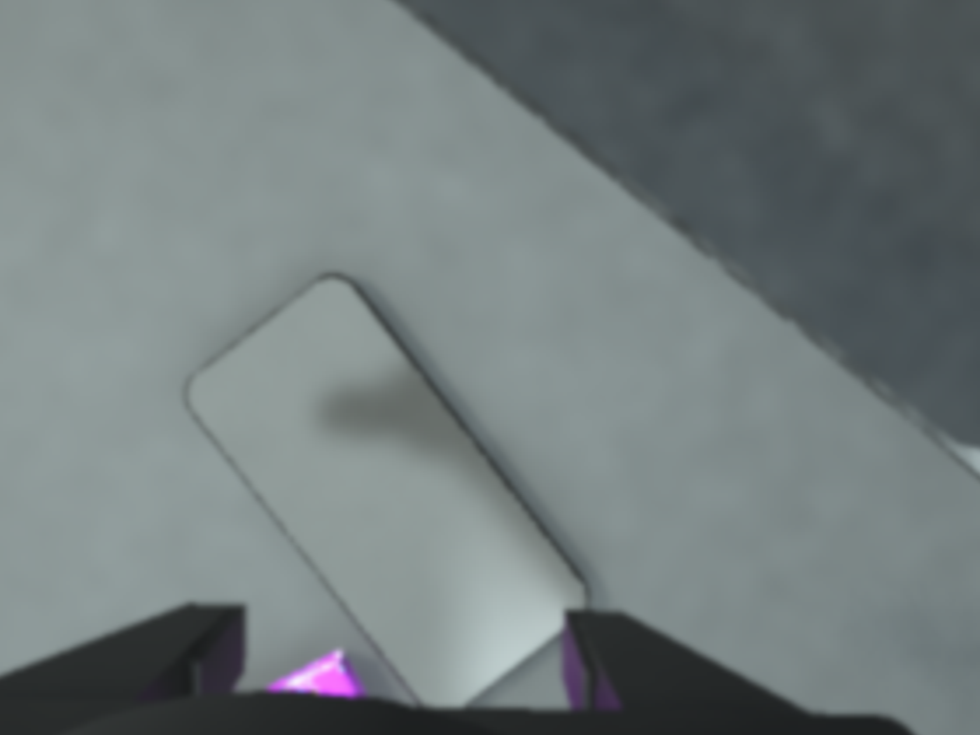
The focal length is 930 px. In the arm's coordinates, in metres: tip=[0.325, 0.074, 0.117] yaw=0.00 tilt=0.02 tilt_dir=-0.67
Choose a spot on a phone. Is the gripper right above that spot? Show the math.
Phone: pixel (386, 495)
Where the gripper would land: (427, 483)
Offset right in the image ≈ -0.013 m
Offset up in the image ≈ -0.004 m
Image right, in the arm's axes = (cos(yaw), sin(yaw)) = (cos(0.00), sin(0.00)) = (1.000, 0.000)
Image up, in the arm's axes = (-sin(yaw), cos(yaw)) = (0.000, 1.000)
Move = offset right * image right + offset up * image up = -0.013 * (1.000, 0.000) + (-0.004) * (0.000, 1.000) = (-0.013, -0.004) m
New position = tip + move = (0.325, 0.074) + (-0.013, -0.004) = (0.312, 0.070) m
Distance to move = sqrt((-0.013)^2 + (-0.004)^2) = 0.014 m
Lined up (within 0.02 m)? 0.014 < 0.02, so yes
